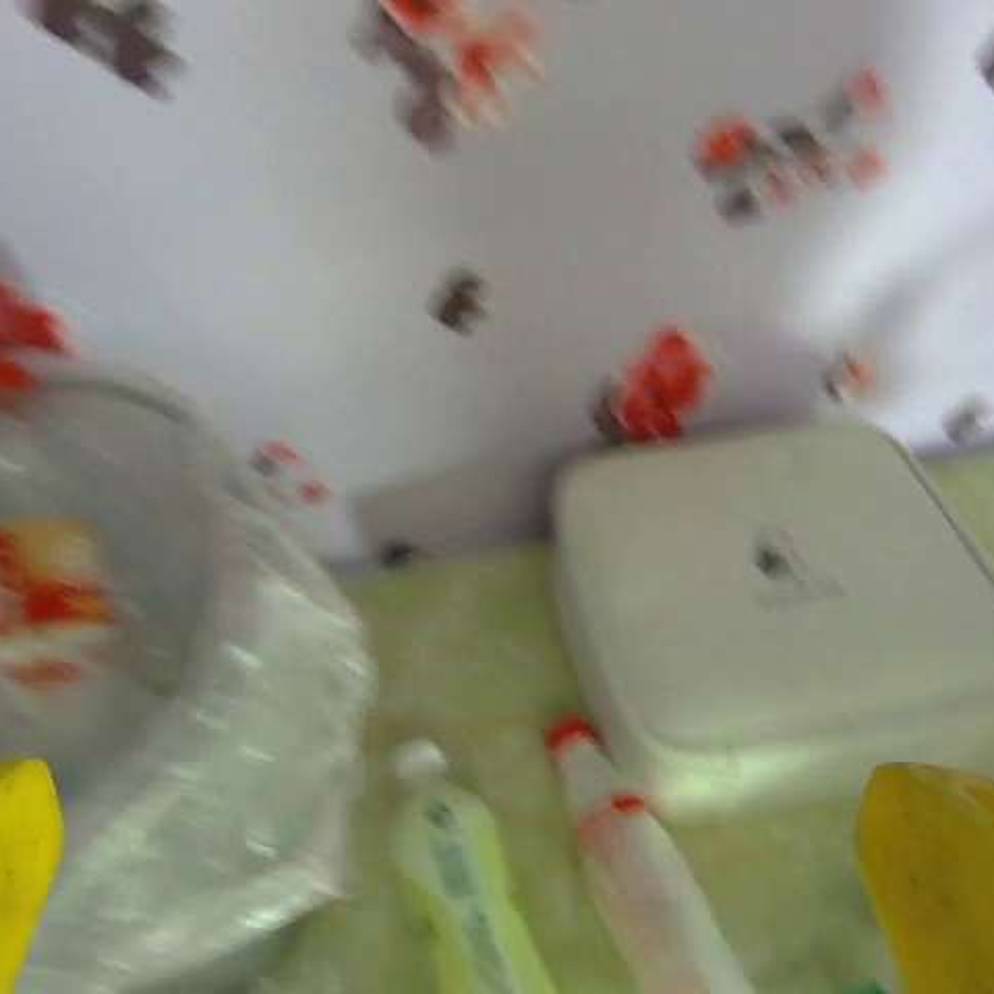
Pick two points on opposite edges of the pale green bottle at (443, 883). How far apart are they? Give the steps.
Actual size: about 5.7 cm
Edge pixels: (411, 895), (504, 861)
Size in pixels = sqrt((504 - 411)^2 + (895 - 861)^2) = 99 px
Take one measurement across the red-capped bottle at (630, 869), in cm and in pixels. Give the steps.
Actual size: about 5.3 cm
Edge pixels: (591, 890), (675, 846)
Size in pixels = sqrt((675 - 591)^2 + (890 - 846)^2) = 95 px
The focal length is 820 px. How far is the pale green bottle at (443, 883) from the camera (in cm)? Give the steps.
Distance = focal length * actual size / size in pixels = 820 * 5.7 / 99 = 47.2 cm
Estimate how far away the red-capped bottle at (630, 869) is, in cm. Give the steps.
Distance = focal length * actual size / size in pixels = 820 * 5.3 / 95 = 45.7 cm
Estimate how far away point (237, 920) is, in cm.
30.8
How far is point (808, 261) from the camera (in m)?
0.524
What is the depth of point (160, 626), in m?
0.322
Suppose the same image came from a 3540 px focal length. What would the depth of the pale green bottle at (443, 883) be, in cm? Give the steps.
Distance = focal length * actual size / size in pixels = 3540 * 5.7 / 99 = 203.8 cm
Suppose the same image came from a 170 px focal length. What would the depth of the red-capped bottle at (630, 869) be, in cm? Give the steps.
Distance = focal length * actual size / size in pixels = 170 * 5.3 / 95 = 9.5 cm
